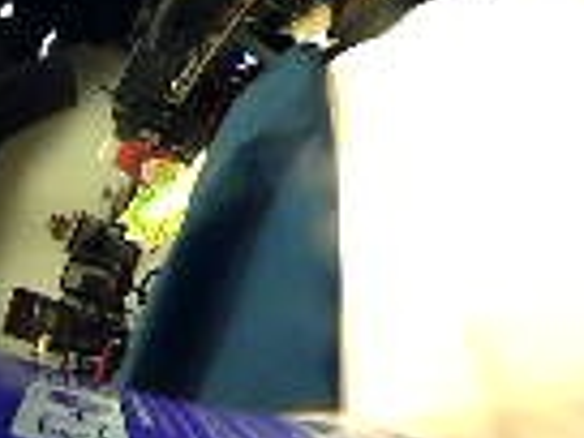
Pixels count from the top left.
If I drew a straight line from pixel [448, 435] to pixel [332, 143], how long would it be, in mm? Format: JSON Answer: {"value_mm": 189}
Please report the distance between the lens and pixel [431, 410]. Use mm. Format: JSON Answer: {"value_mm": 91}
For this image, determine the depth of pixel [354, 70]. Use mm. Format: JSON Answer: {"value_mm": 271}
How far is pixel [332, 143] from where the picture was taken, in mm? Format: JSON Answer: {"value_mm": 224}
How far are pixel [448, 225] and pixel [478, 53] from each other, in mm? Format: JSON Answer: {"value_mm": 109}
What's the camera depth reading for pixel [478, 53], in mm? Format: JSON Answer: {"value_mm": 156}
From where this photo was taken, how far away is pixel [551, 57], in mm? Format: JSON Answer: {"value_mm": 114}
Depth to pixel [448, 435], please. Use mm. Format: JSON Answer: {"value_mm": 81}
